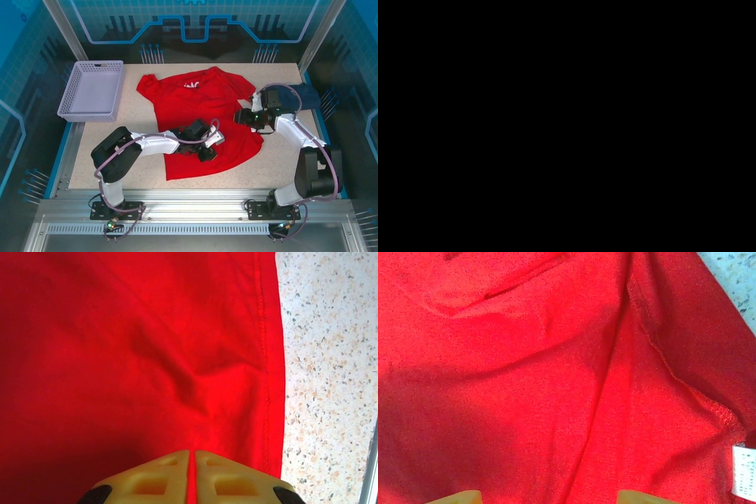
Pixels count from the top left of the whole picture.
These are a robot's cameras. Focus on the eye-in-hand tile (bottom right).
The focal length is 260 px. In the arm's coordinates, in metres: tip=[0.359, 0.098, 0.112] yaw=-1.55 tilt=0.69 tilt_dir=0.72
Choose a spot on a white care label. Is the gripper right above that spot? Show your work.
White care label: pixel (742, 473)
Where the gripper would land: (615, 462)
Gap right in the image ≈ 0.070 m
Gap up in the image ≈ 0.000 m
Image right, in the arm's axes = (cos(yaw), sin(yaw)) = (cos(-1.55), sin(-1.55)) = (0.021, -1.000)
Image up, in the arm's axes = (-sin(yaw), cos(yaw)) = (1.000, 0.021)
Move = gap right · image right + gap up · image up = 0.070 · (0.021, -1.000) + 0.000 · (1.000, 0.021) = (0.001, -0.070) m
Goal = tip + move = (0.359, 0.098) + (0.001, -0.070) = (0.360, 0.028) m
Length of the move = √(0.001² + (-0.070)²) = 0.070 m
Lined up (within 0.02 m)? 0.070 ≥ 0.02, so no
